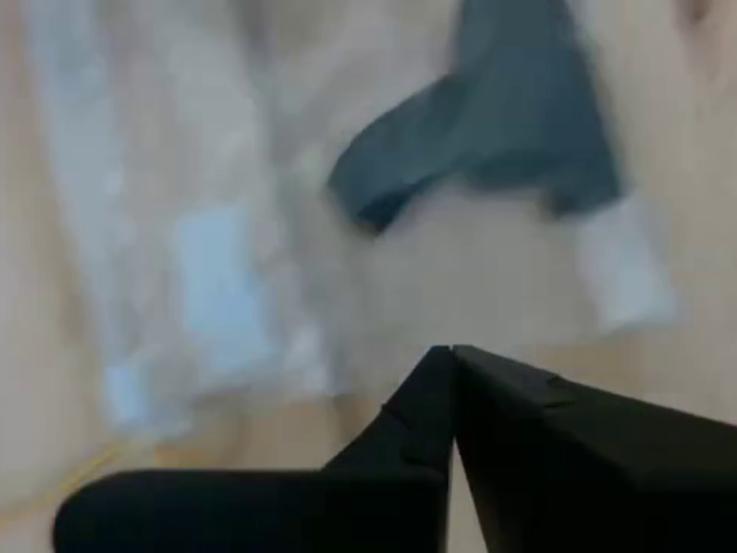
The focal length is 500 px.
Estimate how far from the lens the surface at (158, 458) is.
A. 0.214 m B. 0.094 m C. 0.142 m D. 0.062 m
C.
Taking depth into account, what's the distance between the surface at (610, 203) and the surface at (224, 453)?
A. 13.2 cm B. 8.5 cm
A.
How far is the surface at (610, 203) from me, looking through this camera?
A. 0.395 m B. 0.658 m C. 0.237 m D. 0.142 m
D.
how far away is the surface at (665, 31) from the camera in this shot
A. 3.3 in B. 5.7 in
B.
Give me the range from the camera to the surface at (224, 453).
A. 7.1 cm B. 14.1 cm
B.
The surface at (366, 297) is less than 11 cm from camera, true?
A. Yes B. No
B.
